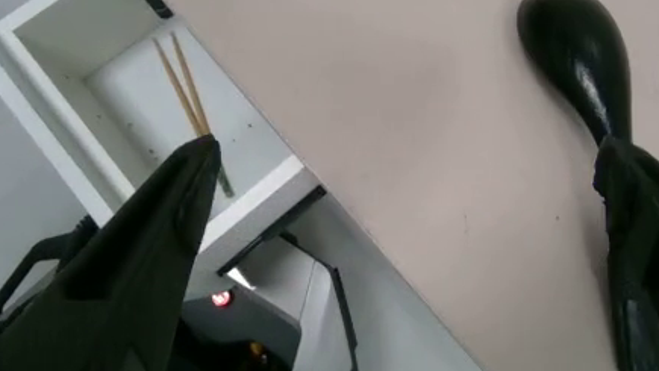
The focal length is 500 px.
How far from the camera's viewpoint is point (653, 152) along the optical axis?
19.4cm

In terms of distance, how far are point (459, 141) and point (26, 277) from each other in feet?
2.724

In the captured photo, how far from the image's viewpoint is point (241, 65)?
206mm

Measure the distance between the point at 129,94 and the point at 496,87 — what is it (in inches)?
22.50

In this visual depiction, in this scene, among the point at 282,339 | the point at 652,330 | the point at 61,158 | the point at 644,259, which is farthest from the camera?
the point at 282,339

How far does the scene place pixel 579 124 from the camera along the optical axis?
0.646 ft

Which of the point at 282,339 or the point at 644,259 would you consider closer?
the point at 644,259

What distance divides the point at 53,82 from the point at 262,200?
255 millimetres

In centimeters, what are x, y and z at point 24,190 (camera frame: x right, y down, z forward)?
(-61.4, 0.7, 105.8)

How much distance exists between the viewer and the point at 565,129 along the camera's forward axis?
0.645ft

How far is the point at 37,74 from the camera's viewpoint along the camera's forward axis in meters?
0.532

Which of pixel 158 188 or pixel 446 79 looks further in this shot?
pixel 446 79

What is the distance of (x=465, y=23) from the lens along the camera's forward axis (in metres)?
0.206

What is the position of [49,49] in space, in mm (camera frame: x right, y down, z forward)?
(-321, -158, 589)

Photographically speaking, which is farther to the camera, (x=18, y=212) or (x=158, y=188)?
(x=18, y=212)

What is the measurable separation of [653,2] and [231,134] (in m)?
0.513

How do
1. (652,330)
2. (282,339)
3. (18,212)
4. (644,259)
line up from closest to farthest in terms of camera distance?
1. (644,259)
2. (652,330)
3. (282,339)
4. (18,212)

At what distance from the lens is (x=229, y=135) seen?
2.111ft

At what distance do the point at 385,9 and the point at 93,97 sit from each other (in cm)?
54.8

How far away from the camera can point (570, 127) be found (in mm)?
197

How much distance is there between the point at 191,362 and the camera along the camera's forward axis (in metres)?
0.787

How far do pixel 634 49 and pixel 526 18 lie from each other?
54mm

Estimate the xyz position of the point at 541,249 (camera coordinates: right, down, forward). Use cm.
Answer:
(8.3, 2.5, 18.9)
